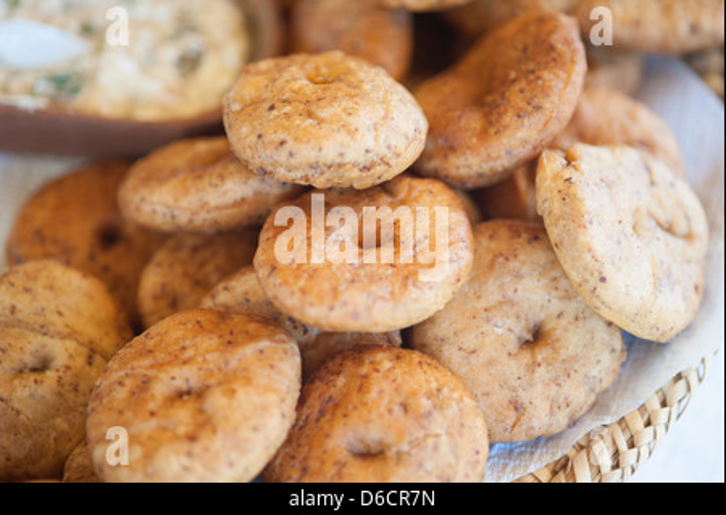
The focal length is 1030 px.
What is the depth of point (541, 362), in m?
0.410
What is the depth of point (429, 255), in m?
0.381
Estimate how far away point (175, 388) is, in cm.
37.1
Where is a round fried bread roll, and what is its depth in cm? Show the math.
Location: (383, 423)
Endpoints: (291, 430), (483, 418)
Apparent span = sqrt((483 - 291)^2 + (430 - 418)^2) = 192 px
Physical span ≈ 7.0 cm
Distance from the camera = focal length * physical span / apparent span = 1030 * 7.0 / 192 = 37.6 cm
